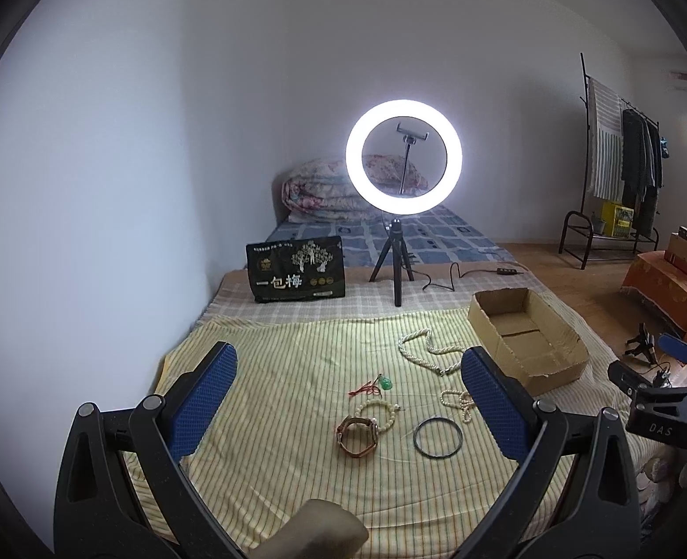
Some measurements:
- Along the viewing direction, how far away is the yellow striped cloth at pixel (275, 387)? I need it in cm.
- 41.8 cm.
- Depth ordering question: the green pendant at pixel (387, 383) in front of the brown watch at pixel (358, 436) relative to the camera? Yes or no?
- No.
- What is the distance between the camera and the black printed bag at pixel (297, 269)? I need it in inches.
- 25.6 in.
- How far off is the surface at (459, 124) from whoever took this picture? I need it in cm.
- 152.6 cm.
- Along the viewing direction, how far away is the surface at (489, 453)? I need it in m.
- 0.278 m.
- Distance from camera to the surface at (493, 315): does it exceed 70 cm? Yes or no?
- No.
